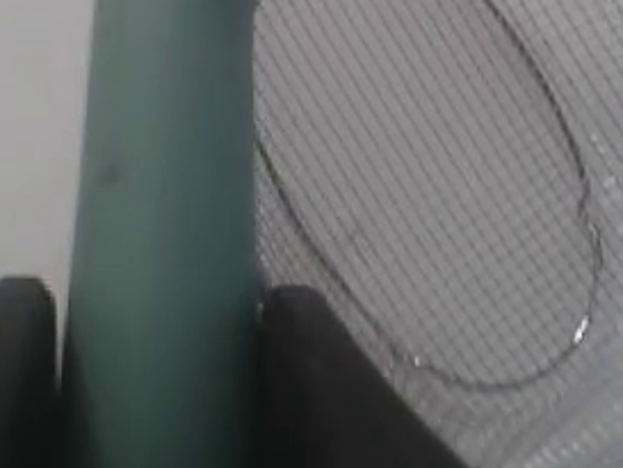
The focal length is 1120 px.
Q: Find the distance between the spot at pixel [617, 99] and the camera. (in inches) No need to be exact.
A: around 19 inches
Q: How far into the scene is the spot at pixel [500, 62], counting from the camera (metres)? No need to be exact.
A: around 0.47 metres
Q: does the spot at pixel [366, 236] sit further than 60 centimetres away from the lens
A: no
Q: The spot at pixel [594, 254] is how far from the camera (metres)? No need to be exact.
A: around 0.48 metres
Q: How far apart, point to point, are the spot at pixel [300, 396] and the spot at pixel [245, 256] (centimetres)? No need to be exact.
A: around 2 centimetres
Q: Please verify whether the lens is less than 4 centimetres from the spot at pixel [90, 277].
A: no
